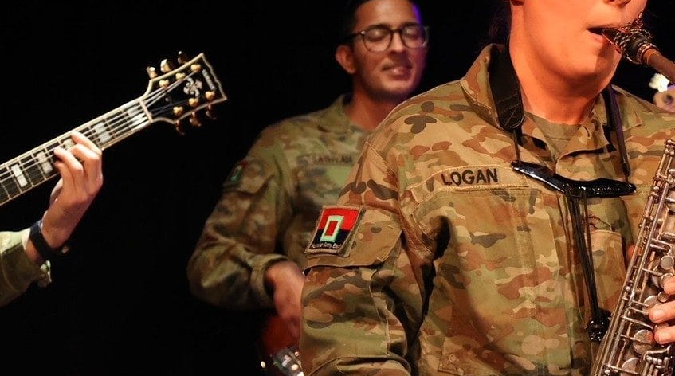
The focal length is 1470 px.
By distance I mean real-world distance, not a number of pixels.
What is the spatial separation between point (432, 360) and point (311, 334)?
0.23 meters

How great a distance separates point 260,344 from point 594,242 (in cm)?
302

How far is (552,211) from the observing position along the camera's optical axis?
2.80 meters

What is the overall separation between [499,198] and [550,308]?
22 cm

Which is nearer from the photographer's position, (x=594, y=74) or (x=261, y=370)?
(x=594, y=74)

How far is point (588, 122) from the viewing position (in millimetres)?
2994

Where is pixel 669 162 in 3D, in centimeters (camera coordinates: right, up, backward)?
(64, 5, -284)

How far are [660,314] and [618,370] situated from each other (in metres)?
0.19

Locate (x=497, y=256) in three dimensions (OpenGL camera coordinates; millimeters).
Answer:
(294, -125, -2711)

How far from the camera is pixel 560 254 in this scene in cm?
278

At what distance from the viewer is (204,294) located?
5641 millimetres

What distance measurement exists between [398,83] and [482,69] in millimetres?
2774

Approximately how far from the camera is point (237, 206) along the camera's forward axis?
5.72 metres

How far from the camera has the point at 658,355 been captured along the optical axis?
105 inches

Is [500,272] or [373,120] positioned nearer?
[500,272]

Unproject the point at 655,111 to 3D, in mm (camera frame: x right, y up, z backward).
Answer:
(661, 160, -3085)

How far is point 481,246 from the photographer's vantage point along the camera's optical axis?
2.71 m

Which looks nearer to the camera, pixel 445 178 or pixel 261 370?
pixel 445 178

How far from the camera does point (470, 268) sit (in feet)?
8.88

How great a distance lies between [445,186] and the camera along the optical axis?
2752mm

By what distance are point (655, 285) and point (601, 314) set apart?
4.4 inches
